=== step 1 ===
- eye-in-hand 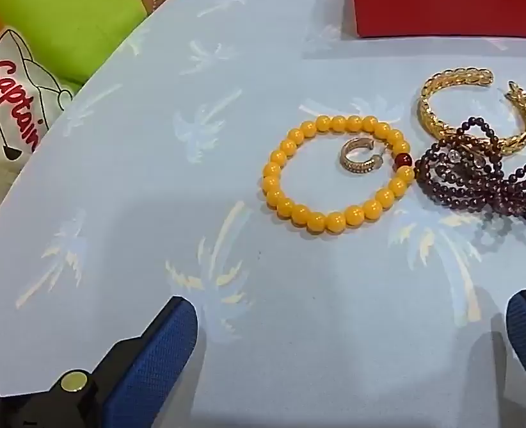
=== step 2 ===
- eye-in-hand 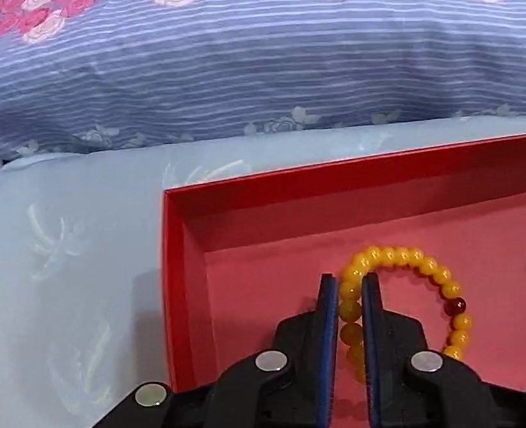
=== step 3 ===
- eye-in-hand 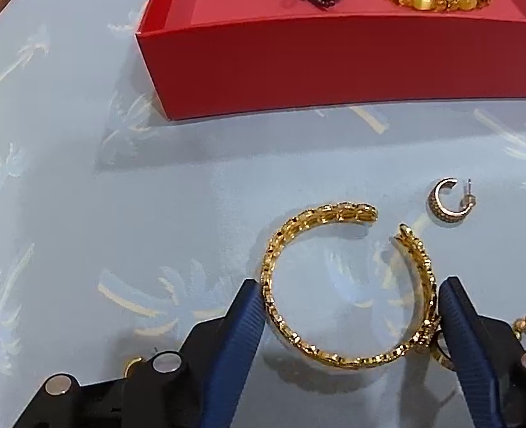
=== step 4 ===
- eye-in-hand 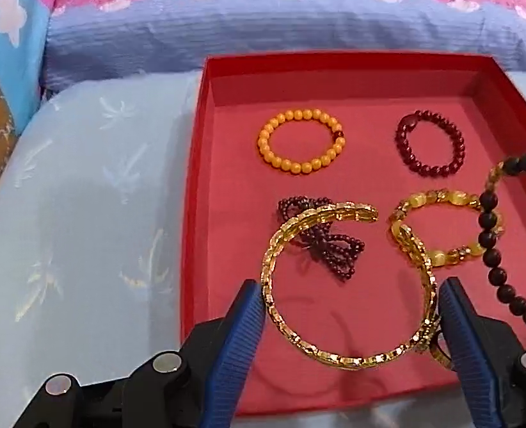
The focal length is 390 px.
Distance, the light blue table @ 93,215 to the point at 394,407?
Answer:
22.9 cm
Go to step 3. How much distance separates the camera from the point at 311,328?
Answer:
12.9 cm
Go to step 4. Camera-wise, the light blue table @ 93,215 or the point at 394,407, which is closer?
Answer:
the point at 394,407
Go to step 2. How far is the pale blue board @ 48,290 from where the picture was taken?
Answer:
17.6 cm
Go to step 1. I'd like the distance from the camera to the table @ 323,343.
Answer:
12.4 cm
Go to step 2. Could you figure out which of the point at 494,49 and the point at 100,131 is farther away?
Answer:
the point at 100,131
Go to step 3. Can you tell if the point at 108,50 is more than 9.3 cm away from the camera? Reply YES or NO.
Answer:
YES
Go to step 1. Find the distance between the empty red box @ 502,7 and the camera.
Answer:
18.2 cm
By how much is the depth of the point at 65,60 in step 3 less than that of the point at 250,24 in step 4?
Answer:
14.8 cm
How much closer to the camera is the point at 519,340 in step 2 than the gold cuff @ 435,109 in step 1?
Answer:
4.1 cm
